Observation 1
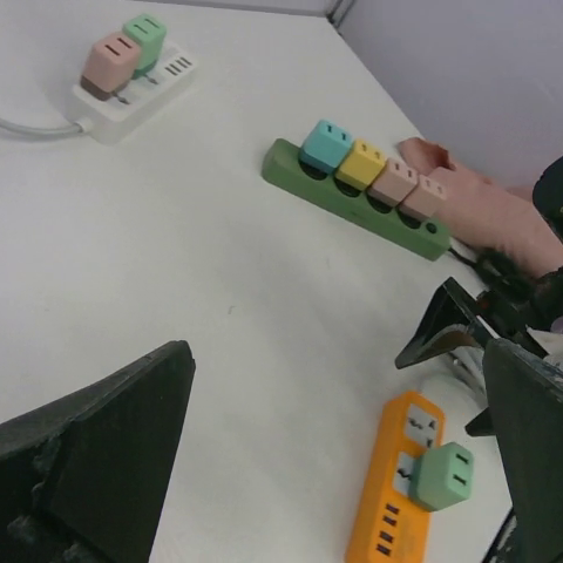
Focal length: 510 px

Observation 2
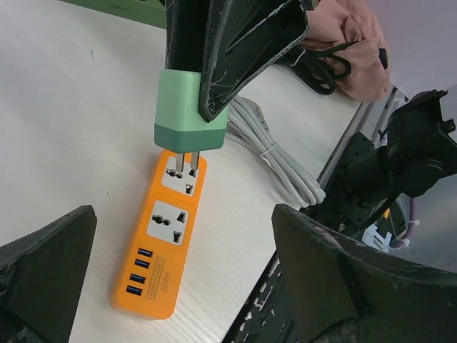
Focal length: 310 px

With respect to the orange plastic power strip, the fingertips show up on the right side of the frame.
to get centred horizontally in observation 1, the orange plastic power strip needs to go left.
